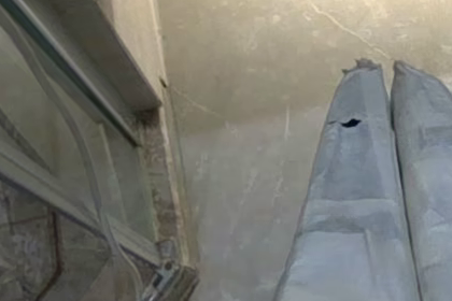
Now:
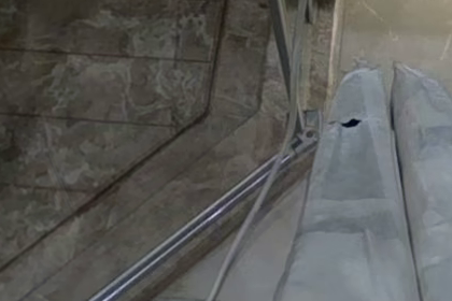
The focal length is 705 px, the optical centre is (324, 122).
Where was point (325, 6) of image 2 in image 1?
[150, 123]
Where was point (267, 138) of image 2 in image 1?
[127, 282]
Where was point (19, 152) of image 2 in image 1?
out of view
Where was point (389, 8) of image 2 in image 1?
[220, 99]
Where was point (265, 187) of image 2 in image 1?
out of view
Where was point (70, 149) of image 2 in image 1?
out of view
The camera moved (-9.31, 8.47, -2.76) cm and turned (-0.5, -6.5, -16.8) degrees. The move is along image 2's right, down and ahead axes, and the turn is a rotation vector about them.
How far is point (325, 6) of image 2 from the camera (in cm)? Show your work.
Same point in image 1: (150, 123)
Lens distortion: small
With the camera's turn undone = (150, 123) rotated by (0.5, 6.5, 16.8) degrees = (240, 79)
Parallax in x = 240 - 325 = -85 px
Pixels from centre = 240 - 324 = -84 px
Depth = (focal length * move right - pixels from centre * move ahead) / parallax = (705 * (-9.31) - (-84) * (-2.76)) / (-85) = (-6563.55 - 231.84) / (-85) = -6795.39 / (-85) = 79.9 cm
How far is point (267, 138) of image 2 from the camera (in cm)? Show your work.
Same point in image 1: (127, 282)
Lens distortion: small
With the camera's turn undone = (127, 282) rotated by (0.5, 6.5, 16.8) degrees = (175, 221)
Parallax in x = 175 - 267 = -92 px
Pixels from centre = 175 - 324 = -149 px
Depth = (focal length * move right - pixels from centre * move ahead) / parallax = (705 * (-9.31) - (-149) * (-2.76)) / (-92) = (-6563.55 - 411.24) / (-92) = -6974.79 / (-92) = 75.8 cm
